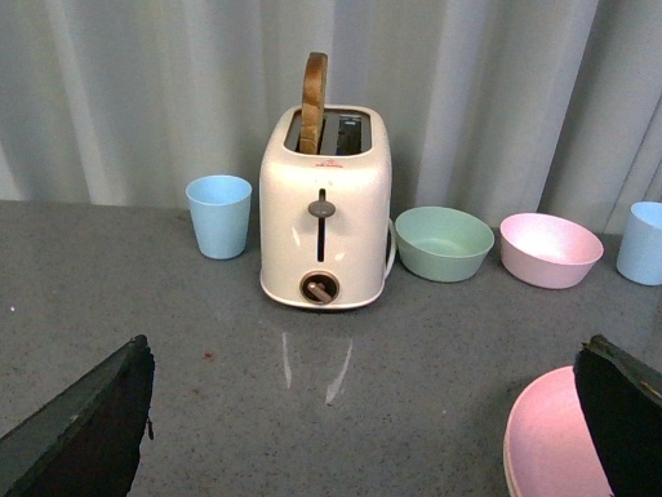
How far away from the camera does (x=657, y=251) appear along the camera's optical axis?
1.984 feet

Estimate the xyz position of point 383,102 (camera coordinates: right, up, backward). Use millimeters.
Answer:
(70, 194, -687)

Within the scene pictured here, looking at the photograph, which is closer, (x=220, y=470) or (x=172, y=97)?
(x=220, y=470)

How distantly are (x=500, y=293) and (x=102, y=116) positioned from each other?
0.551 metres

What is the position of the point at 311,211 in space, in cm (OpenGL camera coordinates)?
(-1.7, 3.3, -45.2)

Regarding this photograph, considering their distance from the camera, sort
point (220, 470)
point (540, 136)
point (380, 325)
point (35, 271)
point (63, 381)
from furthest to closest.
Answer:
point (540, 136), point (35, 271), point (380, 325), point (63, 381), point (220, 470)

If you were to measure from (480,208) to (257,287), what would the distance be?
13.74 inches

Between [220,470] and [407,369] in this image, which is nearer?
[220,470]

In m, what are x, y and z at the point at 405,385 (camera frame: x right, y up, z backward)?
(0.068, -0.125, -0.474)

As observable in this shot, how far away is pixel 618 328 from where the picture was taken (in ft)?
1.831

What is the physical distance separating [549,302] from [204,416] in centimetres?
39.8

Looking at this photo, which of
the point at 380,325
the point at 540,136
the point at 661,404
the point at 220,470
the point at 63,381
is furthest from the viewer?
the point at 540,136

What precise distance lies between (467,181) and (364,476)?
18.74 inches

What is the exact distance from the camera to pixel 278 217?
0.491m

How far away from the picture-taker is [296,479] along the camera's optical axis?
38.5cm

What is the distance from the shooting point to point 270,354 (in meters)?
0.499

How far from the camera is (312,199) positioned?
46.9 cm

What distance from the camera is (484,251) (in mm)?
592

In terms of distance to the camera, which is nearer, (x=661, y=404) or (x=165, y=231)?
(x=661, y=404)

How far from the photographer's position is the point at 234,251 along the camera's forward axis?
634 mm

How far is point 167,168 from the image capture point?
2.396 ft

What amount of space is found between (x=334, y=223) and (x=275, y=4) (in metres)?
0.310

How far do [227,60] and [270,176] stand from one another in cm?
23.9
